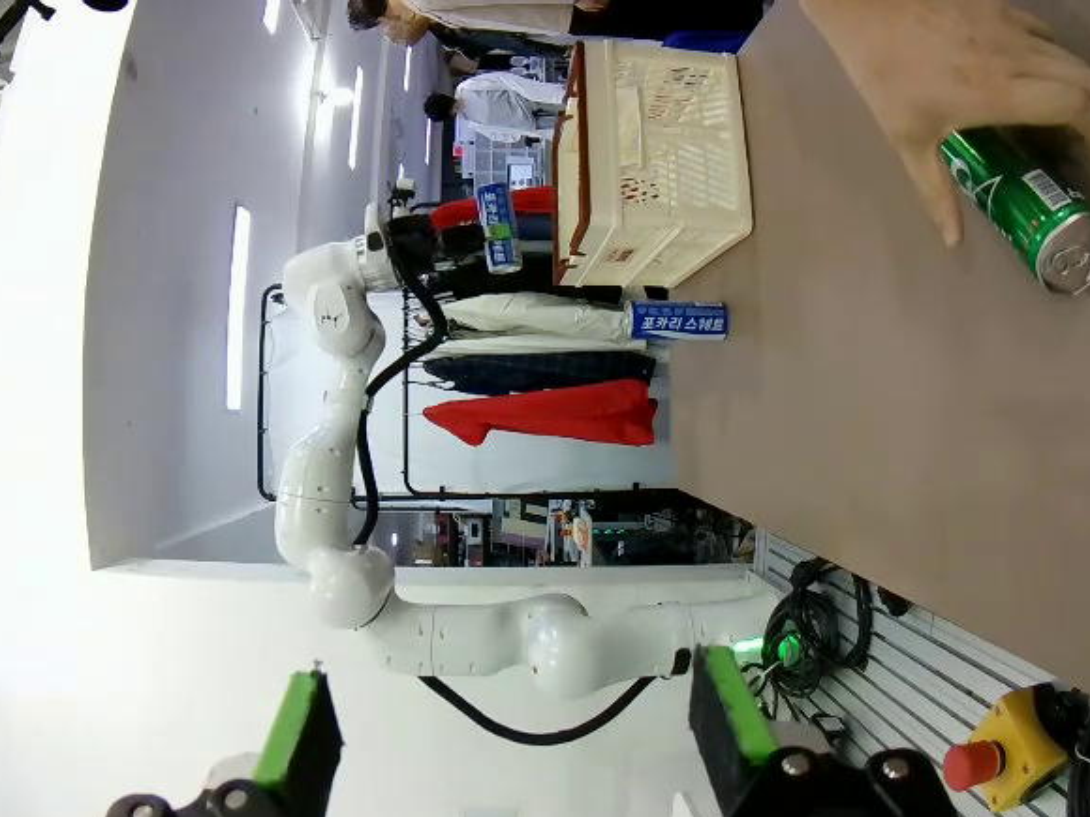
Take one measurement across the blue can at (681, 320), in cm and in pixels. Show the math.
Physical span ≈ 12.7 cm
Opposite edges: (632, 320), (728, 320)
Apparent span = 728 - 632 = 96 px
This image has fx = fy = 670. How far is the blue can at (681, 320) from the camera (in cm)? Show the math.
Distance from the camera = focal length · physical span / apparent span = 670 · 12.7 / 96 = 88.6 cm
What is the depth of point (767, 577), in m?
1.041
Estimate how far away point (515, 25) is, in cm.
235.2
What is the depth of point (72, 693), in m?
1.992
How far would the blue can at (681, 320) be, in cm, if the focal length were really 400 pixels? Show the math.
Distance from the camera = focal length · physical span / apparent span = 400 · 12.7 / 96 = 52.9 cm
